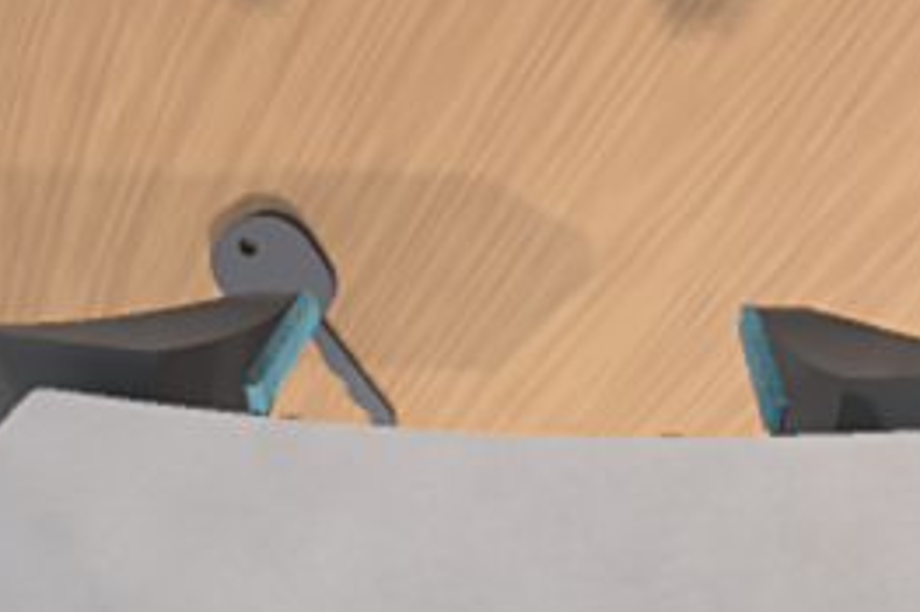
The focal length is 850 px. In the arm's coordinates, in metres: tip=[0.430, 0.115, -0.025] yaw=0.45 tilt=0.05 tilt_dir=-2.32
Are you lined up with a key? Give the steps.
Key: at (295, 267)
Spot straight below the gripper: (548, 220)
Offset right in the image ≈ -0.049 m
Offset up in the image ≈ -0.011 m
Image right, in the arm's axes = (cos(yaw), sin(yaw)) = (cos(0.45), sin(0.45)) = (0.900, 0.435)
Image up, in the arm's axes = (-sin(yaw), cos(yaw)) = (-0.435, 0.900)
Move = offset right × image right + offset up × image up = -0.049 × (0.900, 0.435) + (-0.011) × (-0.435, 0.900) = (-0.039, -0.031) m
Goal = tip + move = (0.430, 0.115) + (-0.039, -0.031) = (0.391, 0.084) m
Distance to move = √((-0.039)² + (-0.031)²) = 0.050 m
Lined up (within 0.02 m)? 0.050 ≥ 0.02, so no
